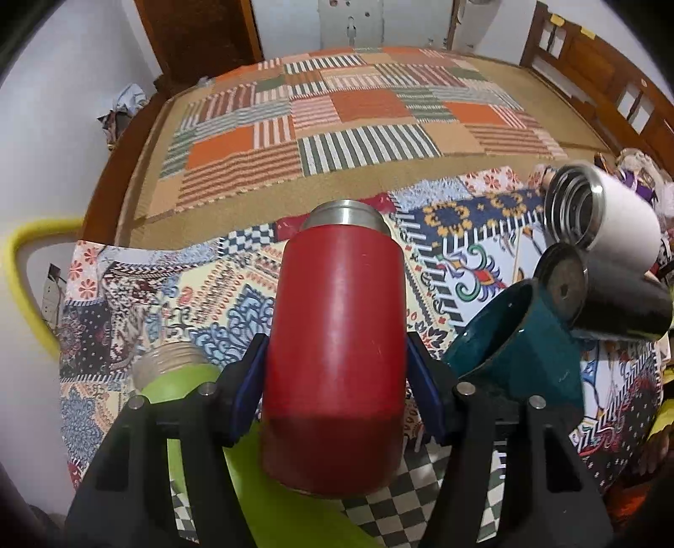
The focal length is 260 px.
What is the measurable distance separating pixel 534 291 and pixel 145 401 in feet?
0.539

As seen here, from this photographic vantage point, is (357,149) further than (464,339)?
Yes

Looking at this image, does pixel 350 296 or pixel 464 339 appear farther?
pixel 464 339

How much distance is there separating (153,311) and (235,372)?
0.153 metres

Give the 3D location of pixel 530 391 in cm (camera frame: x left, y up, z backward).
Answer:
(-8.3, -5.2, -7.9)

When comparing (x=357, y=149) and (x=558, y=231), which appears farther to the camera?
(x=357, y=149)

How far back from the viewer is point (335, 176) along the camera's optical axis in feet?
1.525

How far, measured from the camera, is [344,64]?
2.322 feet

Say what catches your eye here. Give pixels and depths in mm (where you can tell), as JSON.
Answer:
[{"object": "teal mug", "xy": [527, 346], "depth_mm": 81}, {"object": "red cup", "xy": [335, 337], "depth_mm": 92}, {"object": "table", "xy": [169, 295], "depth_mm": 182}, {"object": "green bottle", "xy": [181, 375], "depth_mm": 104}, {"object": "black flask", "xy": [607, 295]}, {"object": "white flask", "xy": [607, 215]}]

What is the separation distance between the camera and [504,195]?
0.665 feet

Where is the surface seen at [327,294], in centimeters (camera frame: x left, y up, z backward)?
(0.4, -0.9, -10.0)

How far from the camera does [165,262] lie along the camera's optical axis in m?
0.381

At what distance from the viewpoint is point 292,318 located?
0.329ft

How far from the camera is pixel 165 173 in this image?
521 mm

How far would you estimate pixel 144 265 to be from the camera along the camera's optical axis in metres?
0.360

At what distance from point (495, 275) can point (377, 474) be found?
159 millimetres

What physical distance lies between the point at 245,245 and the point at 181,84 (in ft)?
8.042

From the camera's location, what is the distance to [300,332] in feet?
0.314
